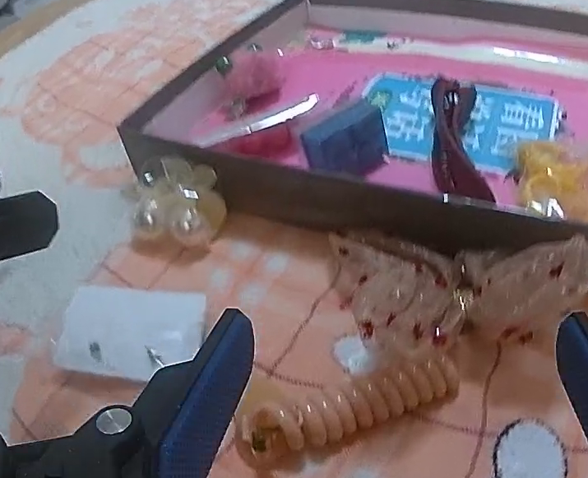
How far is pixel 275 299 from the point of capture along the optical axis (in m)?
0.209

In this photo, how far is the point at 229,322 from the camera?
0.114 m

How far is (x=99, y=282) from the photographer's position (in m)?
0.228

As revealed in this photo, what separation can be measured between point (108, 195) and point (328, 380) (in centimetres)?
17.3

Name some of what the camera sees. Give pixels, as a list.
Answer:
- mesh bow (468,285)
- clear bag (176,202)
- peach coil hair tie (353,408)

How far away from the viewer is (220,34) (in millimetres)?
425

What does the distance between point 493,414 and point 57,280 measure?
0.666ft

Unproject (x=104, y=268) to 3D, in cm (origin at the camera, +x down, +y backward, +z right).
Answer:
(1.6, -23.4, -9.3)

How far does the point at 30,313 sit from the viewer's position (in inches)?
8.64

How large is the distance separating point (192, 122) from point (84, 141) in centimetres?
8.3

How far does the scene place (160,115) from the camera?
0.292 m

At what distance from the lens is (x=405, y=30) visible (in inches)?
14.57

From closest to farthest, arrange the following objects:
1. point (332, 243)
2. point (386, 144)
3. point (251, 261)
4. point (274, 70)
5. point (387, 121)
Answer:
point (332, 243) → point (251, 261) → point (386, 144) → point (387, 121) → point (274, 70)

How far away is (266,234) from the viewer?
0.787 feet

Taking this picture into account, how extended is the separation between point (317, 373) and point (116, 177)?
0.598 ft

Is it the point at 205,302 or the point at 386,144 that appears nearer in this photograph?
the point at 205,302

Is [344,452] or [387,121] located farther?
[387,121]

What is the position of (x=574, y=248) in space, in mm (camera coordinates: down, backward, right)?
(4, -139, 86)
